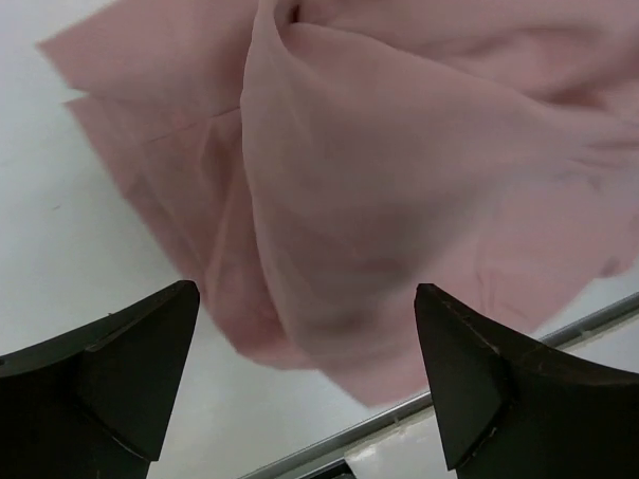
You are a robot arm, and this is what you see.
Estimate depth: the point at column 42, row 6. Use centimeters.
17.0 cm.

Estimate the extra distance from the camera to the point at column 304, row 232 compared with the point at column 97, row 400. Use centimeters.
8.3 cm.

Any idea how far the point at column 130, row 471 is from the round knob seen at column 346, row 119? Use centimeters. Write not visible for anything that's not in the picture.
not visible

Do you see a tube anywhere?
No.

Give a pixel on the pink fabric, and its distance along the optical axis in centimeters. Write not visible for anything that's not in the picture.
column 413, row 167, 16.1 cm

